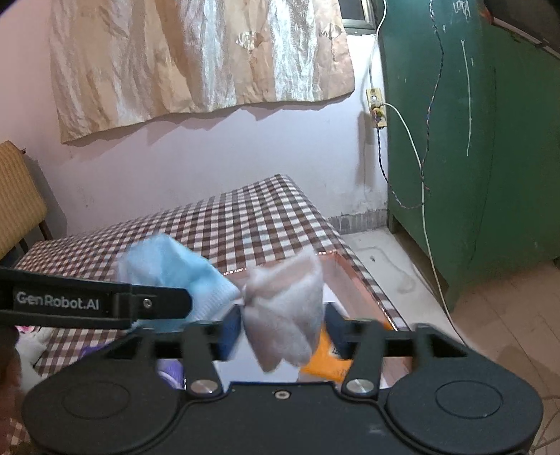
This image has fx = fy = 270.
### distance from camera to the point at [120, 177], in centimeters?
103.4cm

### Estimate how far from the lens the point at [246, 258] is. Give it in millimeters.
406mm

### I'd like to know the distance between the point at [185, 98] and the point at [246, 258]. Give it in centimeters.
79.8cm

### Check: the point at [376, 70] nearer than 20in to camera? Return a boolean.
false

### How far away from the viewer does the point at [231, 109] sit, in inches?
38.1in

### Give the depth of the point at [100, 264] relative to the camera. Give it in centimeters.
44.8cm

